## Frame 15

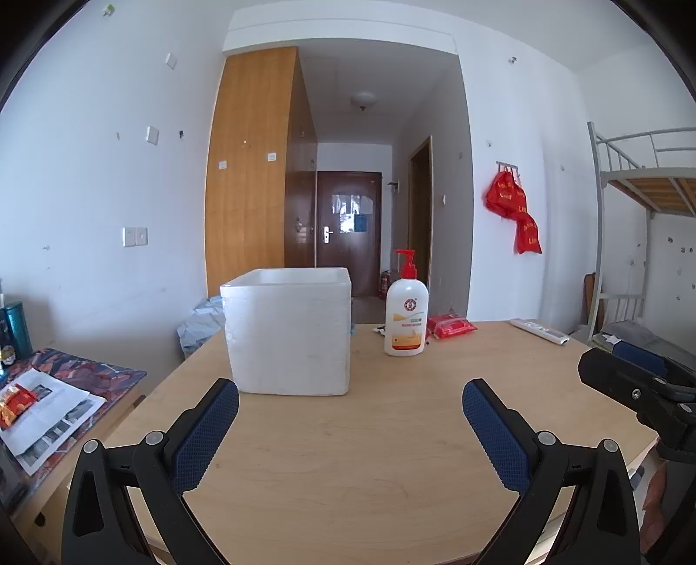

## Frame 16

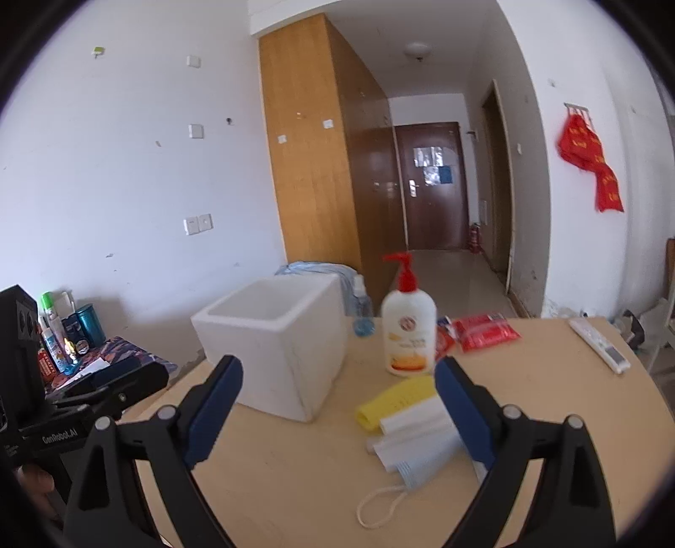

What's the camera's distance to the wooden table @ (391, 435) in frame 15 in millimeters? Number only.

282

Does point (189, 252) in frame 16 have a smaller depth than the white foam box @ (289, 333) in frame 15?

No.

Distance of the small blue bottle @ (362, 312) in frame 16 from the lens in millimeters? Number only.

517

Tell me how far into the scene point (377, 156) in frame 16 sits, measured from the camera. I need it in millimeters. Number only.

2272

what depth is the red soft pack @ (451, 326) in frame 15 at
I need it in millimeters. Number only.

579

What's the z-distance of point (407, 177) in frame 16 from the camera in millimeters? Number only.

3626

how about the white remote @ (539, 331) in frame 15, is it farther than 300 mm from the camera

Yes.

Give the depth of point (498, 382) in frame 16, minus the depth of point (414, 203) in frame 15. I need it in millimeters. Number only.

-2658

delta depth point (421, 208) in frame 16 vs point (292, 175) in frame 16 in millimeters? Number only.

2064

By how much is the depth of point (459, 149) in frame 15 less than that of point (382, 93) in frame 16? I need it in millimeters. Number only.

1100

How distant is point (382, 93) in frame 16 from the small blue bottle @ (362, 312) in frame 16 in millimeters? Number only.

3550

